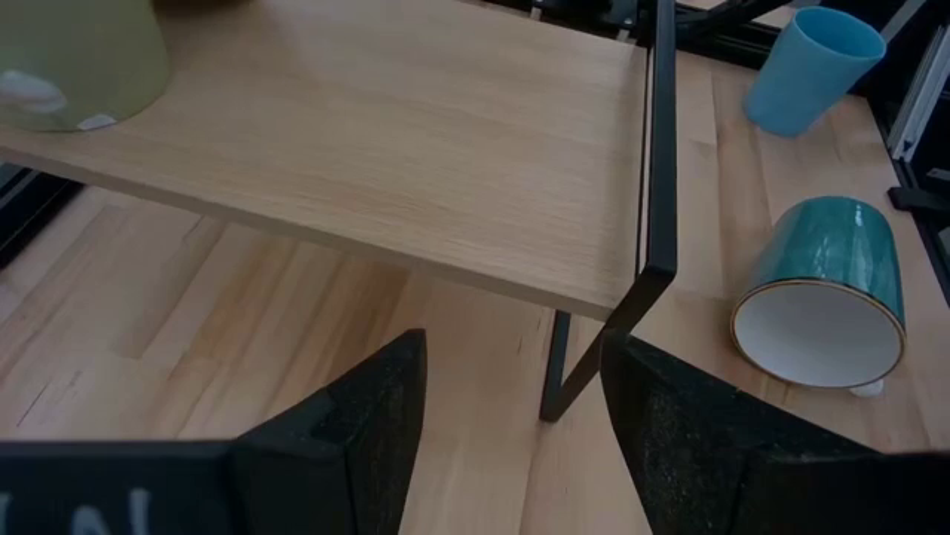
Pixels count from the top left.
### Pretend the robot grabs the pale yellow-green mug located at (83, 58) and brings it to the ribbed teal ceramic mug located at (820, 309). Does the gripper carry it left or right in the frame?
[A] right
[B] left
A

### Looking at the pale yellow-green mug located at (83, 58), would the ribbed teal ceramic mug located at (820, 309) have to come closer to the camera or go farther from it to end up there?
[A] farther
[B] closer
B

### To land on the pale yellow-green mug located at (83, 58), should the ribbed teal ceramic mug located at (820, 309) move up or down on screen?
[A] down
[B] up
B

